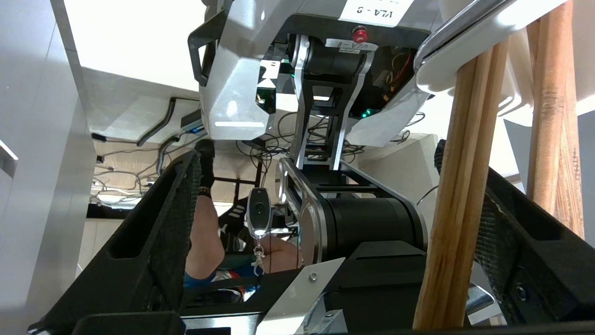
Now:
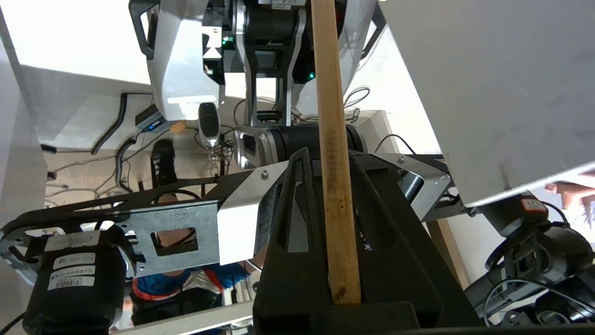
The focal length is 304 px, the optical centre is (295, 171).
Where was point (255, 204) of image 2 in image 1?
[301, 316]
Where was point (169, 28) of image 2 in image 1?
[226, 63]
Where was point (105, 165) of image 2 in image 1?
[149, 155]
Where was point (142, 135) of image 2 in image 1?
[186, 135]
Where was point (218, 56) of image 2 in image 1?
[272, 85]
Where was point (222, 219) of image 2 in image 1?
[260, 326]
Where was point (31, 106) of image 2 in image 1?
[87, 101]
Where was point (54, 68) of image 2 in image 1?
[111, 70]
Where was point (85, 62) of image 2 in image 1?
[140, 67]
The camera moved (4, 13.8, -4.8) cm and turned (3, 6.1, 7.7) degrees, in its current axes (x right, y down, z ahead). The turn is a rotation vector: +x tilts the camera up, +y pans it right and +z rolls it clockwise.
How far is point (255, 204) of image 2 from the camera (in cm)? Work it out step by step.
Same point in image 1: (301, 316)
Lens distortion: small
With the camera's turn undone = (301, 316) rotated by (-3, -6.1, -7.7) degrees = (289, 336)
Disparity in y = 336 − 204 = 132 px
Pixels from centre = 336 − 171 = 165 px
Depth = (focal length × move down − pixels from centre × move ahead) ÷ disparity = (304 × 13.8 − 165 × (-4.8)) ÷ 132 = (4195.2 − (-792)) ÷ 132 = 4987.2 ÷ 132 = 37.8 cm
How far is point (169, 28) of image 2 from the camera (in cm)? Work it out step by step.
Same point in image 1: (226, 63)
Lens distortion: small
With the camera's turn undone = (226, 63) rotated by (-3, -6.1, -7.7) degrees = (179, 90)
Disparity in y = 90 − 28 = 62 px
Pixels from centre = 90 − 171 = -81 px
Depth = (focal length × move down − pixels from centre × move ahead) ÷ disparity = (304 × 13.8 − (-81) × (-4.8)) ÷ 62 = (4195.2 − 388.8) ÷ 62 = 3806.4 ÷ 62 = 61.4 cm
